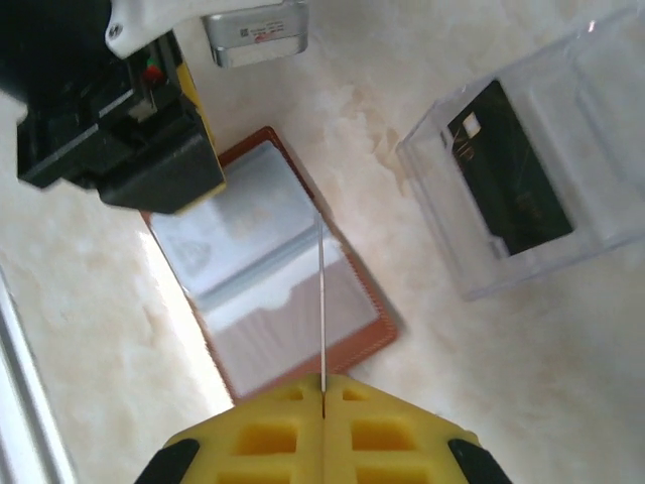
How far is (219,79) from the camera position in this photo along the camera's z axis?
27.7cm

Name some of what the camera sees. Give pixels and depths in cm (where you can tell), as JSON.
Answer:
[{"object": "thin card", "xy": [323, 303]}, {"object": "dark card", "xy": [509, 171], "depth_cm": 20.5}, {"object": "small silver plate", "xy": [257, 35], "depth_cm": 15.7}]

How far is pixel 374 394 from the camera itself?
0.079 metres

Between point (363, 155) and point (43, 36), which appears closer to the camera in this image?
point (43, 36)

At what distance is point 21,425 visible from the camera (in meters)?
0.253

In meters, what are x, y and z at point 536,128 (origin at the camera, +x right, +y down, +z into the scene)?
(0.133, -0.073, 0.245)

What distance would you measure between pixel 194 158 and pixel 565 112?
22.4cm

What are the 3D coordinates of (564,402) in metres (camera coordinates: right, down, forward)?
(0.136, 0.088, 0.220)

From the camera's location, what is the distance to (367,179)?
0.253 meters

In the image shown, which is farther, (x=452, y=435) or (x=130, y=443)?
(x=130, y=443)

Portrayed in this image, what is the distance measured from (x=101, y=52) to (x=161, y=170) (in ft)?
0.166

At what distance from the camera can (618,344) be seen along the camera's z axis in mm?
221

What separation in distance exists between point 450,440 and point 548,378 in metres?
0.199

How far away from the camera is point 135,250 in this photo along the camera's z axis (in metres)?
0.266

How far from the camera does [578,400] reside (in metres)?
0.219

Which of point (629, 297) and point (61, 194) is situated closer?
point (629, 297)

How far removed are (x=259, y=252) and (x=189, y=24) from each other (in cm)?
18.2

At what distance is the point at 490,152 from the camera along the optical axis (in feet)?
0.699
